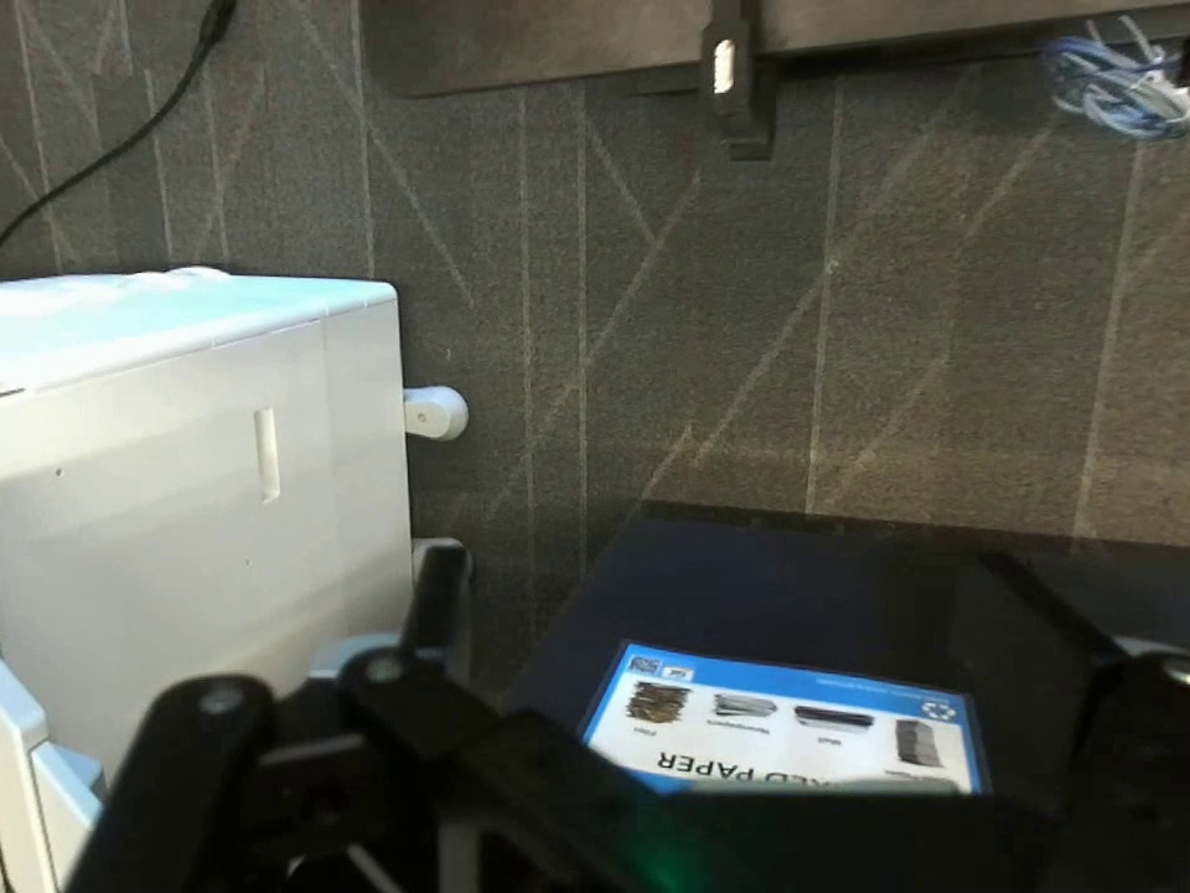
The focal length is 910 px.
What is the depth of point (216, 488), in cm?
90.3
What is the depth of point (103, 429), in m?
0.757
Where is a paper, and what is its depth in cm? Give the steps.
Pixel: (700, 717)
Edge pixels: (595, 709), (978, 765)
Size in the image = √((978 - 595)² + (765 - 709)²) = 387 px
Real size ≈ 28.0 cm
Depth = focal length · real size / size in the image = 910 · 28.0 / 387 = 65.8 cm
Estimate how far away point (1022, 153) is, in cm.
100.2
